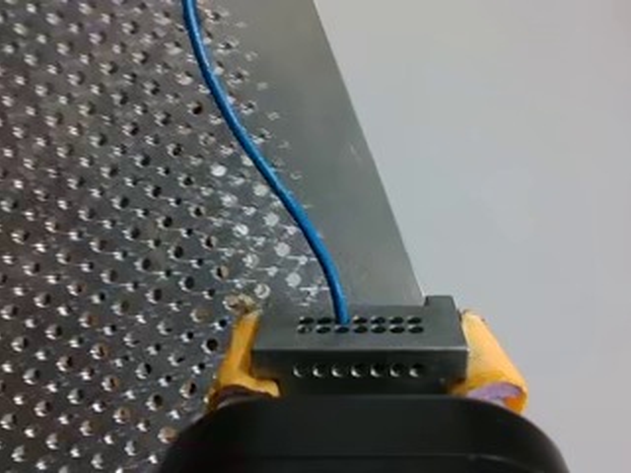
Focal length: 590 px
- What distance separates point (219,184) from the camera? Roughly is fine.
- Close to 37 centimeters.
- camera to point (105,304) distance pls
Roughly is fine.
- 36 centimeters from the camera.
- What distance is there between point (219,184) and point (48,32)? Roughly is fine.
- It's about 14 centimeters.
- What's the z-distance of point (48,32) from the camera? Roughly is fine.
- Depth: 37 centimeters.
